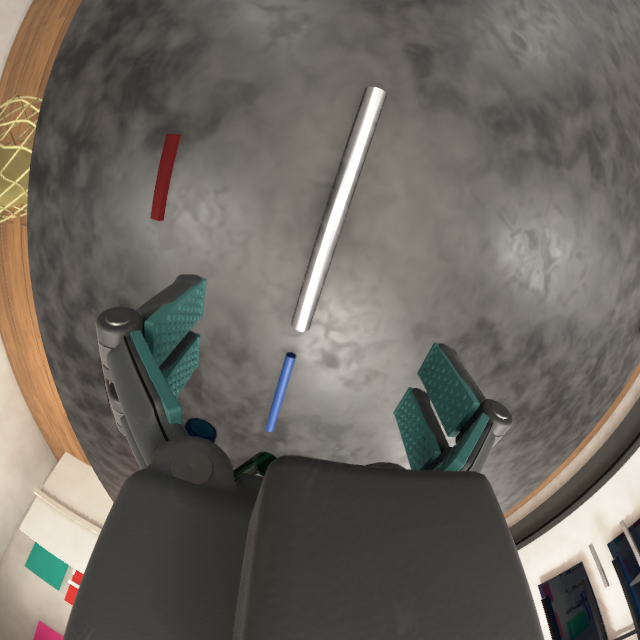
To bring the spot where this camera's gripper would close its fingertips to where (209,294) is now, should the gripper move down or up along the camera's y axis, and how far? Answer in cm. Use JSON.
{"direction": "up", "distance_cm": 4.5}

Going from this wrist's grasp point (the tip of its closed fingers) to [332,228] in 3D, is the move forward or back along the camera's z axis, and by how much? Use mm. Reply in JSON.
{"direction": "forward", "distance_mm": 96}

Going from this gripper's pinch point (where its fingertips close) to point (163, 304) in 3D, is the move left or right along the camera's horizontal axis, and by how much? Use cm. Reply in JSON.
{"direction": "left", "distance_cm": 5.1}

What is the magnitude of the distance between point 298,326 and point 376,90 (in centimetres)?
23.3

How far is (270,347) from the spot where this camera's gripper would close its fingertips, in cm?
18.1

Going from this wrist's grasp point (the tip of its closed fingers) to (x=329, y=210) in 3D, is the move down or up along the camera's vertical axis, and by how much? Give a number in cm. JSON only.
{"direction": "up", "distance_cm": 11.1}

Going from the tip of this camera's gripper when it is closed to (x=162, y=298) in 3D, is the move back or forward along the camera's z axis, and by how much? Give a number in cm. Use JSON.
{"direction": "back", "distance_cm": 4.6}

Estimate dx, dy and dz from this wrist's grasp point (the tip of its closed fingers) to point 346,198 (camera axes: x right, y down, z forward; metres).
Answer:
(0.026, -0.121, 0.085)

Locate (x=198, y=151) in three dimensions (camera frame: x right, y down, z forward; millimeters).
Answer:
(-116, -160, 213)

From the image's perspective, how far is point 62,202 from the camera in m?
0.221

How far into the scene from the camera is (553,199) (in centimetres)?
22.0

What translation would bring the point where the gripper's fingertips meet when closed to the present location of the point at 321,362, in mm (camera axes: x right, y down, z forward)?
(6, 31, 181)

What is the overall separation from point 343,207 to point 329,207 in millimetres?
12

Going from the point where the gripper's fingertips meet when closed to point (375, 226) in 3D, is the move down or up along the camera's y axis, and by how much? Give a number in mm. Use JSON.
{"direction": "up", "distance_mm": 105}

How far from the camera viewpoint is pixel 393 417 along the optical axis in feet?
1.172

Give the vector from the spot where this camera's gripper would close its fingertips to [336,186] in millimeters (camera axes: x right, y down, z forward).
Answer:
(18, -131, 82)

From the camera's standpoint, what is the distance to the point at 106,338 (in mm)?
65

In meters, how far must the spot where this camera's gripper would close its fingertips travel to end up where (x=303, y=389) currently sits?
0.211

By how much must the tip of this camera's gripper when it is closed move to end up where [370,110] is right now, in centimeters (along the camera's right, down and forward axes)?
(4.6, -19.2, 4.8)

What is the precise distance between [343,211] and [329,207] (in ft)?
0.041
